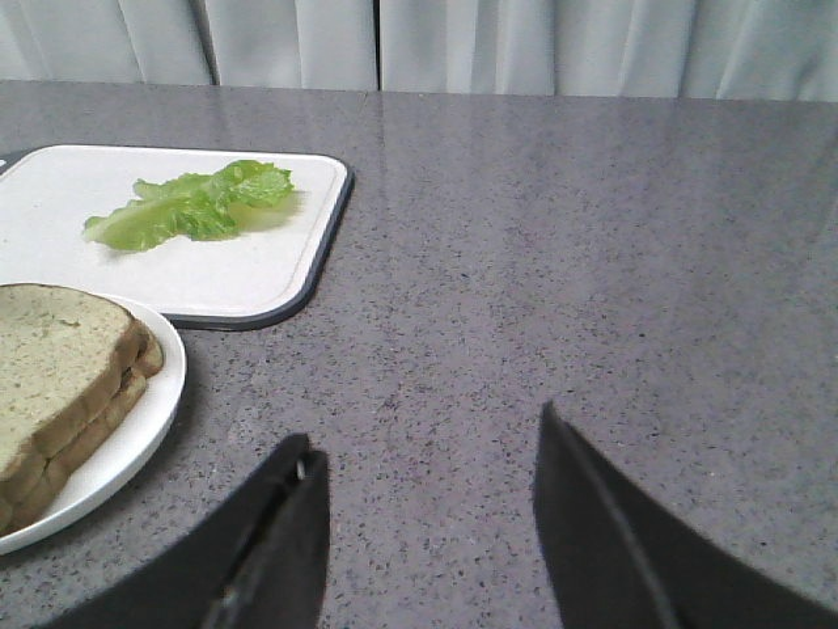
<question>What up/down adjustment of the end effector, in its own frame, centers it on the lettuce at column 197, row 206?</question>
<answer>3.7 cm down.</answer>
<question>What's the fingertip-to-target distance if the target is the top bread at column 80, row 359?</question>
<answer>About 28.2 cm.</answer>
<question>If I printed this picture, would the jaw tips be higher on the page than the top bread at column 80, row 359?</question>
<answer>No.</answer>
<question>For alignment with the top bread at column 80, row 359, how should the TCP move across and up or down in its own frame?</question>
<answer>17.8 cm to the left, then 7.7 cm down.</answer>
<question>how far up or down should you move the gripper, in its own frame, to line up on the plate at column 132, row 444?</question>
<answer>11.5 cm down.</answer>
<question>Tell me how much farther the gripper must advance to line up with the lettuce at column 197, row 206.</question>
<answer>About 39.1 cm.</answer>
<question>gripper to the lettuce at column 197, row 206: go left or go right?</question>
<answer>Left.</answer>
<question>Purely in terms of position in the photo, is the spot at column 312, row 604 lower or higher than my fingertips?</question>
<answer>Lower.</answer>
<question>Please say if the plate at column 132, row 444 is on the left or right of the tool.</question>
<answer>Left.</answer>
